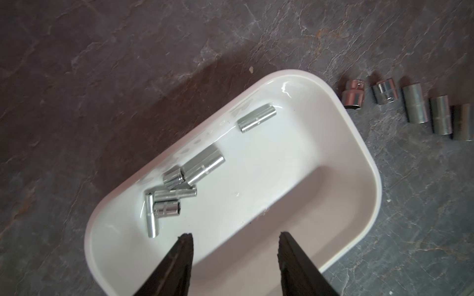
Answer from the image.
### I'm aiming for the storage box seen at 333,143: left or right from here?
Should be right.

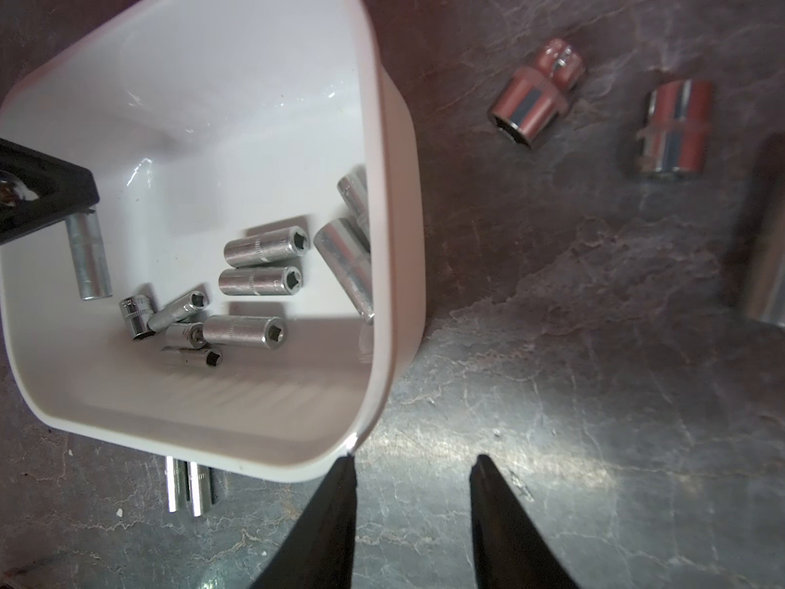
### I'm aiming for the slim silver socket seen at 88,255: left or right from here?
Should be left.

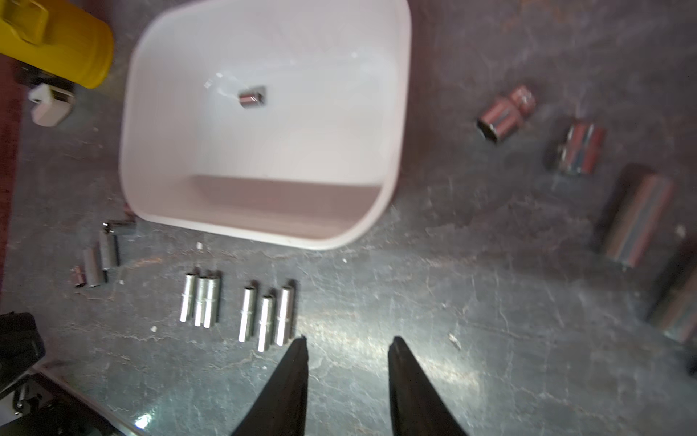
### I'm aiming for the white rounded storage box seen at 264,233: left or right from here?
Should be left.

